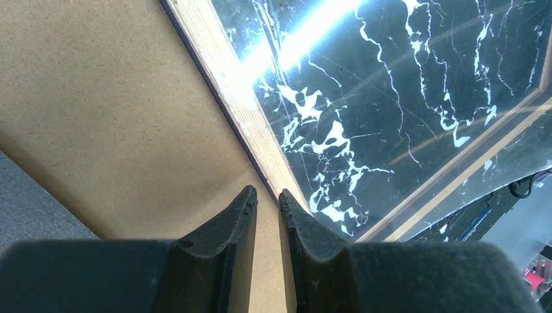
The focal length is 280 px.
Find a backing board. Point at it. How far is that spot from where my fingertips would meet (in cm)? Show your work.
Where the fingertips would meet: at (266, 192), depth: about 14.9 cm
Backing board: at (97, 97), depth: about 12.1 cm
Ahead = object depth - fingertip depth = 12.1 - 14.9 = -2.8 cm
Right of the fingertips: about -7.2 cm
Down from the fingertips: about -4.4 cm
Straight-line distance = sqrt(ahead^2 + right^2 + down^2) = sqrt((-2.8)^2 + (-7.2)^2 + (-4.4)^2) = 8.9 cm
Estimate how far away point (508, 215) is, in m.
0.449
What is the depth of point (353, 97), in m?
0.194
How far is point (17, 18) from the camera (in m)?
0.100
